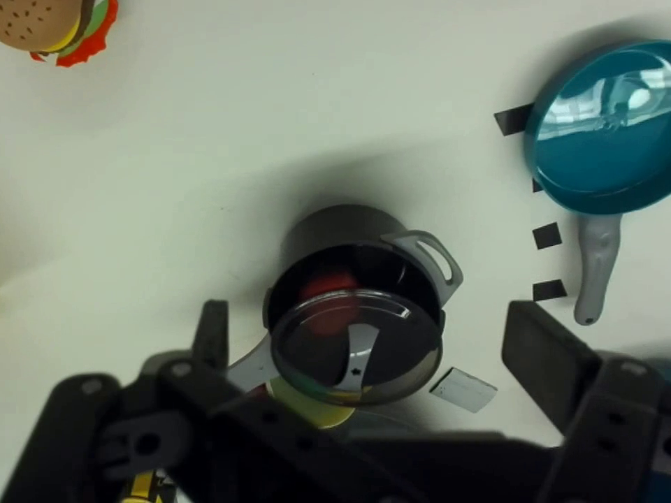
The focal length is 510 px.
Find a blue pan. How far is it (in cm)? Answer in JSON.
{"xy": [608, 133], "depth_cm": 35.2}
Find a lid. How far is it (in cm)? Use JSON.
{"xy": [304, 362], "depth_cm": 34.9}
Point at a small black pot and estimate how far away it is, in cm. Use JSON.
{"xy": [342, 227], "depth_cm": 34.1}
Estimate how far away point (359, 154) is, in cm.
37.5
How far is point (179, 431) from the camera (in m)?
0.114
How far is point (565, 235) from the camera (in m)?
0.399
